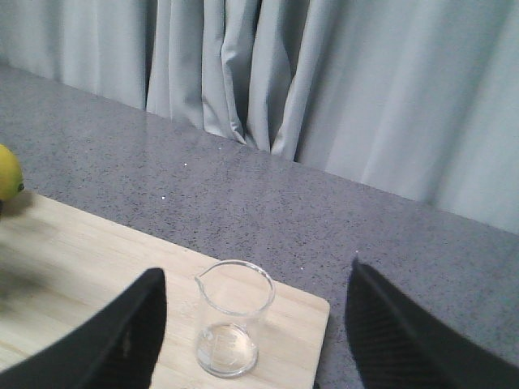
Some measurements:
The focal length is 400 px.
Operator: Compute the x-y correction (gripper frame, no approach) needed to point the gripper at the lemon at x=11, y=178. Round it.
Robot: 22cm left / 5cm down
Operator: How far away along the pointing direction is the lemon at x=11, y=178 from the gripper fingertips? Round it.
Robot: roughly 24cm
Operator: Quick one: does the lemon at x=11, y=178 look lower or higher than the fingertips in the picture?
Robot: higher
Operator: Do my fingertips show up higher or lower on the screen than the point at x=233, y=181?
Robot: lower
